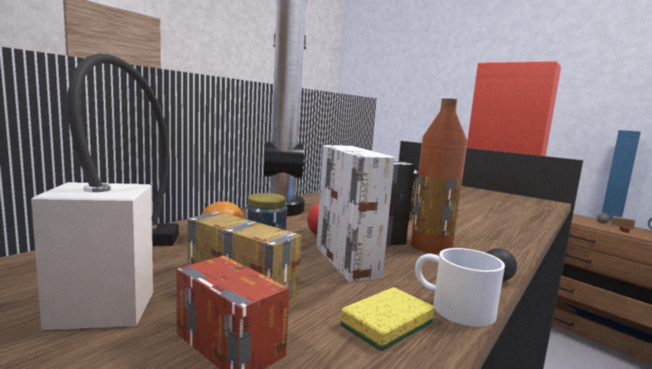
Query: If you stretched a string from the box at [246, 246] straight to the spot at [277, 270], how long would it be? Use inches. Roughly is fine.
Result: 2 in
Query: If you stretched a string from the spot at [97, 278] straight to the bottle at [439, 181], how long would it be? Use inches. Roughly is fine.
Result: 23 in
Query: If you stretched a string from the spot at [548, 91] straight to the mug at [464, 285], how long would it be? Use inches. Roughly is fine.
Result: 58 in
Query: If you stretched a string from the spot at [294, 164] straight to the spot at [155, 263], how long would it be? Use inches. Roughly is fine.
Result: 17 in
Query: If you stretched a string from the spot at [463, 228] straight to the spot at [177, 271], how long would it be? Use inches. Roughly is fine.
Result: 30 in
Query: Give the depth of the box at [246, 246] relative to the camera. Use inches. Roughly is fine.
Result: 21 in
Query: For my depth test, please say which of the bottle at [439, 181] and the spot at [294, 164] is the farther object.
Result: the spot at [294, 164]
